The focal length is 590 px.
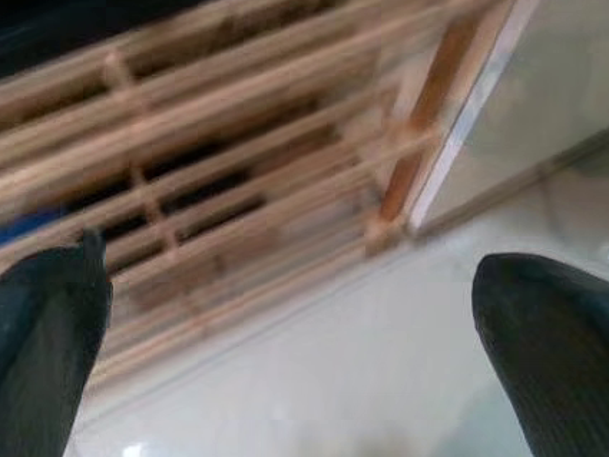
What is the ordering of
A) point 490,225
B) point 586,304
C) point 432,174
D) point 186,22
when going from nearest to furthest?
point 586,304, point 186,22, point 432,174, point 490,225

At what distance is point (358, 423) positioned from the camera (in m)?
0.731

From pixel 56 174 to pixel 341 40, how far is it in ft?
0.727

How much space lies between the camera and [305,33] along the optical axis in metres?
0.393

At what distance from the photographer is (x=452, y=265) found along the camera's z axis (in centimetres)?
83.7

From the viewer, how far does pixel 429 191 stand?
2.346ft

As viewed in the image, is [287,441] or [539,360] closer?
[539,360]

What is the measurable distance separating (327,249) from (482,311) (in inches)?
28.39

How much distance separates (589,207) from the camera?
0.903m

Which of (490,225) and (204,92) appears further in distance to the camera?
(490,225)

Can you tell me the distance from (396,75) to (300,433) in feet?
1.433

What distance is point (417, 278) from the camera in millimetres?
822

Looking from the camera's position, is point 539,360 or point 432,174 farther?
point 432,174

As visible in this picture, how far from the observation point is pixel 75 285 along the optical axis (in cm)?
7.8

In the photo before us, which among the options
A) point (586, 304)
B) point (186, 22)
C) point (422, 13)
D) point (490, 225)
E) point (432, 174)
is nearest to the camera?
point (586, 304)

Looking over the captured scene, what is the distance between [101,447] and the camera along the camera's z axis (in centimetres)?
69.6

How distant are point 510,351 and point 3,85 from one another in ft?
1.073

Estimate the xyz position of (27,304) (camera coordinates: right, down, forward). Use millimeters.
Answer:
(-33, 9, 67)

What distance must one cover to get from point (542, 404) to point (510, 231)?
32.71 inches

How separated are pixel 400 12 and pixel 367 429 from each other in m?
0.503

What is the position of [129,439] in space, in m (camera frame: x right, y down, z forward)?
(-0.215, 0.259, 0.703)

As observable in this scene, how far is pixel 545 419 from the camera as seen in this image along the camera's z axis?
8.5 cm

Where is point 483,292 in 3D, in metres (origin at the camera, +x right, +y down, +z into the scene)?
(0.030, 0.011, 0.102)
